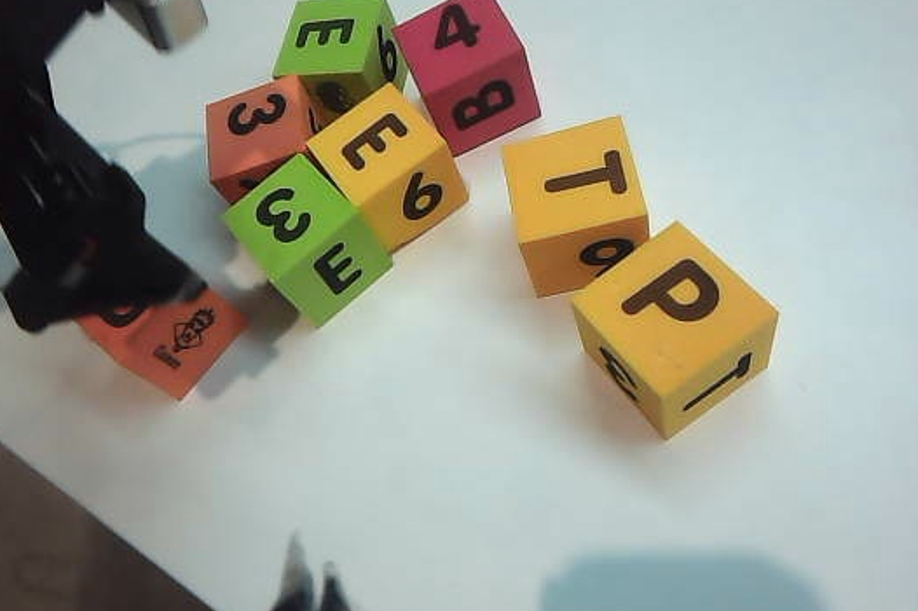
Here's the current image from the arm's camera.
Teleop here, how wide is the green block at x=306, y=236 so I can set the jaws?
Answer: Approximately 48 mm.
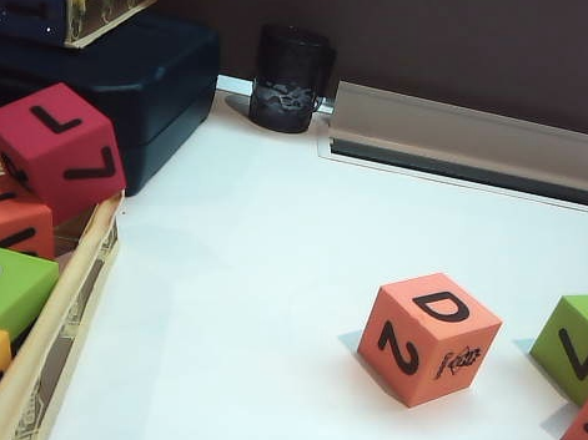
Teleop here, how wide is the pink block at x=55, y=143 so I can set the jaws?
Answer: Approximately 63 mm.
